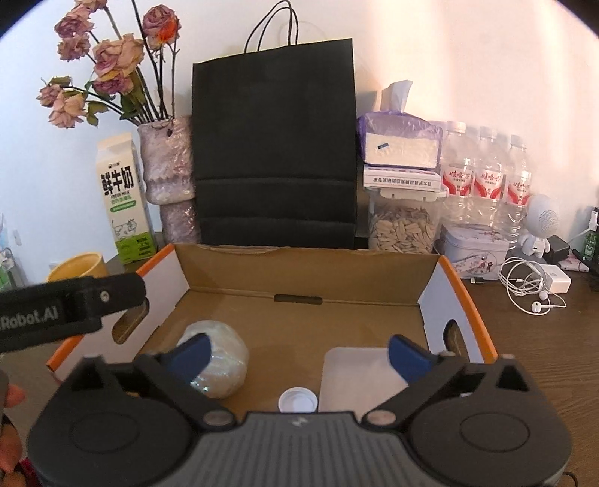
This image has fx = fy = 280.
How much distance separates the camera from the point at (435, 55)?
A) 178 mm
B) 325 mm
B)
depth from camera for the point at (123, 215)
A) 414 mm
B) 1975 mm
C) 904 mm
A)
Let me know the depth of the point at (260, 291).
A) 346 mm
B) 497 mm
A)
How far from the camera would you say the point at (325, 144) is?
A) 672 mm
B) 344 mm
B)
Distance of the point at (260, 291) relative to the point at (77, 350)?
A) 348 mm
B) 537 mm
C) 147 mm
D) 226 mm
D)
